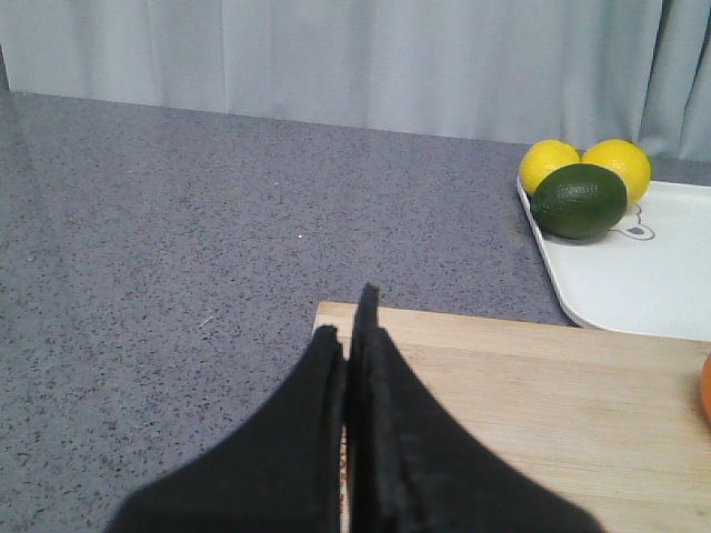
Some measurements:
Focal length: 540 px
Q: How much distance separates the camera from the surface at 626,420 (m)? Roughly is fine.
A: Roughly 0.31 m.
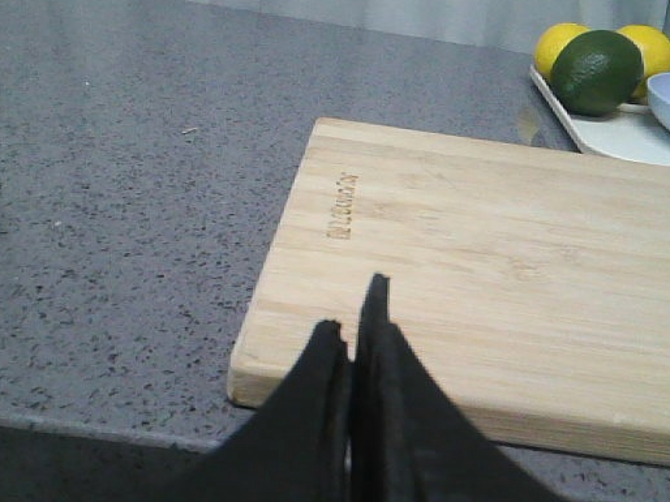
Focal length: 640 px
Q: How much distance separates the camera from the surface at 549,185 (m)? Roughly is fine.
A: Roughly 0.35 m.
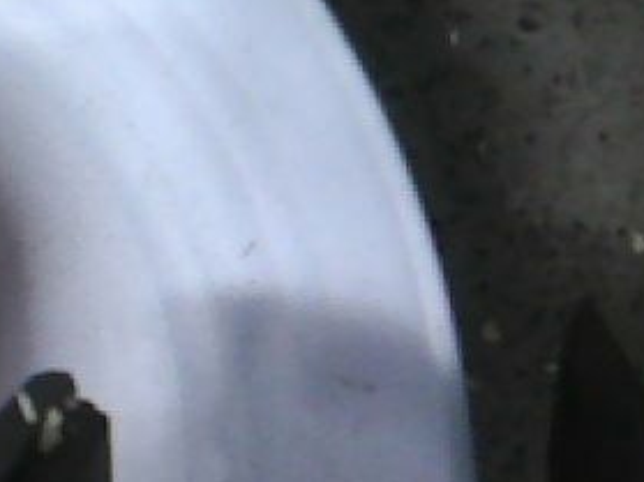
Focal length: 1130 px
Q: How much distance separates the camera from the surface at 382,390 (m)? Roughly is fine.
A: Roughly 0.13 m.
